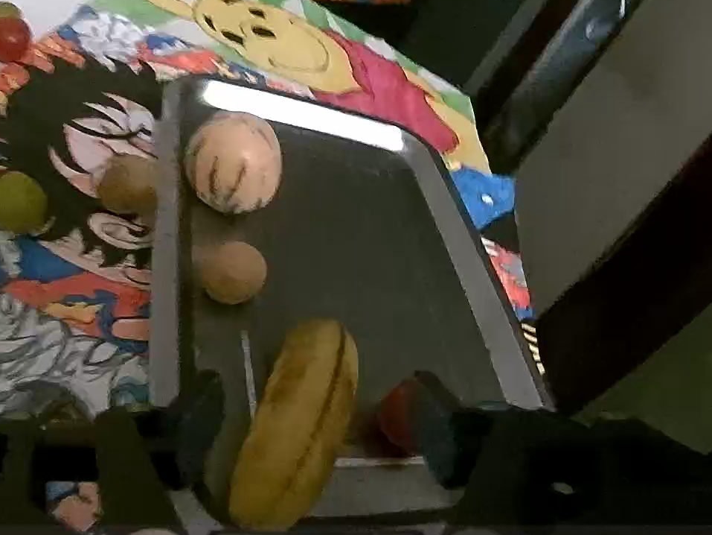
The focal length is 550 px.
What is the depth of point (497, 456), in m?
0.080
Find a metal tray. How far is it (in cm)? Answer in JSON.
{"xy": [365, 238], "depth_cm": 32.4}
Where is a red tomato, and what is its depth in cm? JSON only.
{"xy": [10, 36], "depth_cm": 27.7}
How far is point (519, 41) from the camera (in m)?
2.235
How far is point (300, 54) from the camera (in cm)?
49.2
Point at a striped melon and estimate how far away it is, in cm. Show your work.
Position in the image: (233, 154)
Opposite edges: (233, 112), (233, 213)
Size in pixels = 213 - 112 = 101 px
True size ≈ 5.0 cm
Depth = focal length · true size / size in pixels = 550 · 5.0 / 101 = 27.2 cm
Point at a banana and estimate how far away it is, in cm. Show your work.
Position in the image: (303, 416)
Opposite edges: (256, 411), (340, 444)
Size in pixels = √((340 - 256)² + (444 - 411)²) = 90 px
True size ≈ 2.9 cm
Depth = focal length · true size / size in pixels = 550 · 2.9 / 90 = 17.7 cm
